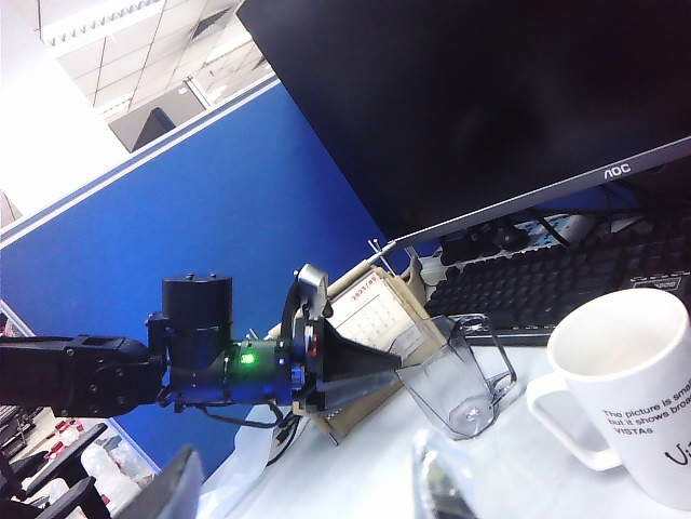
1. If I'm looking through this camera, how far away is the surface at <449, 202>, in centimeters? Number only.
58.2
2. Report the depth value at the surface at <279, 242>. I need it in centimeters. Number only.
86.4
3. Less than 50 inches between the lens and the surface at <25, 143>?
no
